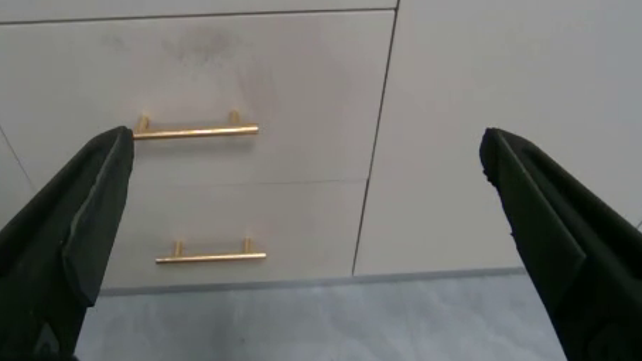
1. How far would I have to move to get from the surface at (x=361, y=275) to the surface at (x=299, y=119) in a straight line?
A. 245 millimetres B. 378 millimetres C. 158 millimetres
B.
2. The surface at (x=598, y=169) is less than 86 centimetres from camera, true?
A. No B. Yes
B.
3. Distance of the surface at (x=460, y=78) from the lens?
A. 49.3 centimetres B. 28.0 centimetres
A.
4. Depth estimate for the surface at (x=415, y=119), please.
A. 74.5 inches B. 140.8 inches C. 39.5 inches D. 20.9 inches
D.
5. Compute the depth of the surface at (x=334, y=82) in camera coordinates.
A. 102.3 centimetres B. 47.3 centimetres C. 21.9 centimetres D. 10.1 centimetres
B.
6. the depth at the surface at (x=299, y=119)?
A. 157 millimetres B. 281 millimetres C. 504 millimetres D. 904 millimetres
C.
